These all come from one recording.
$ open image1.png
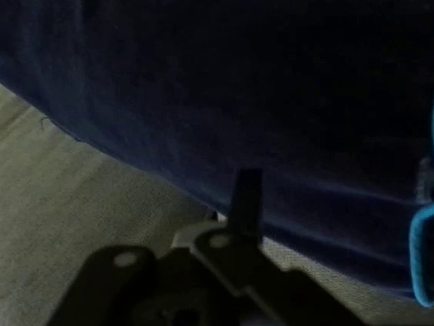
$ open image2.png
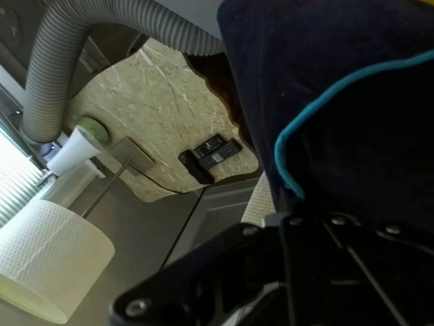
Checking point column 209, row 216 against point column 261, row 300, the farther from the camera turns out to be point column 209, row 216.
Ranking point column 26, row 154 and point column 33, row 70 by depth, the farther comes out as point column 26, row 154.
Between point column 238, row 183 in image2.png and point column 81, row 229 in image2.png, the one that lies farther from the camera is point column 238, row 183 in image2.png.
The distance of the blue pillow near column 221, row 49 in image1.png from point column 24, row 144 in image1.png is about 63cm.
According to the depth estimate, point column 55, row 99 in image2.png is 121cm from the camera.
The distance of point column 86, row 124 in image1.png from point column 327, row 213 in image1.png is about 18cm.
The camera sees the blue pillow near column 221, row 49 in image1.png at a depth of 21cm.
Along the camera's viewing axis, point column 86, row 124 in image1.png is 33cm out.
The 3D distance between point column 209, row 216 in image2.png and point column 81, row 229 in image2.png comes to 92cm.
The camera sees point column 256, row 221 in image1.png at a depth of 13cm.
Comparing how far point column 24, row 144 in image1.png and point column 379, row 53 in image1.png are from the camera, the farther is point column 24, row 144 in image1.png.
